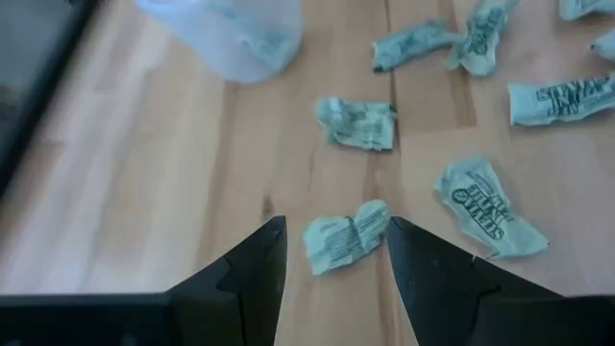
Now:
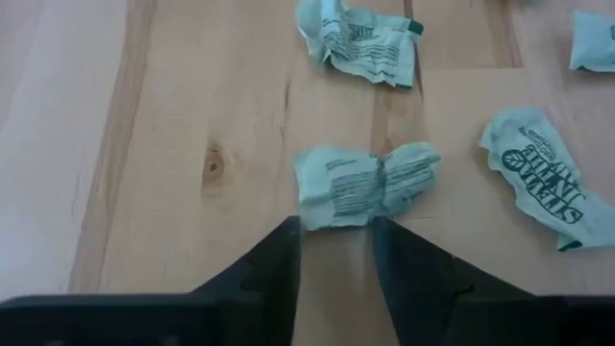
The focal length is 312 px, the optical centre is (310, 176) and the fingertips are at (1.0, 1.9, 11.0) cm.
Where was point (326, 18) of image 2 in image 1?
[333, 111]
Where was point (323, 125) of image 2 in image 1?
[333, 180]
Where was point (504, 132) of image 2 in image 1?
[454, 176]
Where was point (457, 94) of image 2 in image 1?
[425, 151]
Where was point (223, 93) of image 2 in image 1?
[273, 163]
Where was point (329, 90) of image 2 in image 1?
[339, 156]
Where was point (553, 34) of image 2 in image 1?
[501, 98]
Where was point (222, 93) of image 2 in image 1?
[273, 163]
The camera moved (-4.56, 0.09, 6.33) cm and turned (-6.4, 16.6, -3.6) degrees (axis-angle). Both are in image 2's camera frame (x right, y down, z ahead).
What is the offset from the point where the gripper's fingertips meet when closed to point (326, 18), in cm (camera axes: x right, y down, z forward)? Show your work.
Same point in image 1: (333, 111)
Lens distortion: small
Without the rotation = (333, 111) rotated by (6.4, -16.6, 3.6) degrees = (246, 70)
Parallax in x = 246 - 326 = -80 px
Pixels from centre = 246 - 310 = -64 px
Depth = (focal length · move right - pixels from centre · move ahead) / parallax = (312 · (-4.56) - (-64) · 6.33) / (-80) = (-1422.72 - (-405.12)) / (-80) = -1017.6 / (-80) = 12.7 cm
Right of the camera = (x - centre x) · depth / focal length = (326 - 310) · 12.7 / 312 = 0.7 cm
Down from the camera = (y - centre y) · depth / focal length = (18 - 176) · 12.7 / 312 = -6.4 cm
Offset = (right, down, depth) - fingertips = (0.7, -6.4, 12.7) - (1.0, 1.9, 11.0) = (-0.3, -8.3, 1.7) cm
Between the fingers? no
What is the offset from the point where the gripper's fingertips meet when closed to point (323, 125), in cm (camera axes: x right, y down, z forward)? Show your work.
Same point in image 1: (333, 180)
Lens distortion: small
Without the rotation = (333, 180) rotated by (6.4, -16.6, 3.6) degrees = (242, 143)
Parallax in x = 242 - 323 = -81 px
Pixels from centre = 242 - 310 = -68 px
Depth = (focal length · move right - pixels from centre · move ahead) / parallax = (312 · (-4.56) - (-68) · 6.33) / (-81) = (-1422.72 - (-430.44)) / (-81) = -992.28 / (-81) = 12.3 cm
Right of the camera = (x - centre x) · depth / focal length = (323 - 310) · 12.3 / 312 = 0.5 cm
Down from the camera = (y - centre y) · depth / focal length = (125 - 176) · 12.3 / 312 = -2.0 cm
Offset = (right, down, depth) - fingertips = (0.5, -2.0, 12.3) - (1.0, 1.9, 11.0) = (-0.5, -3.9, 1.3) cm
Between the fingers? no
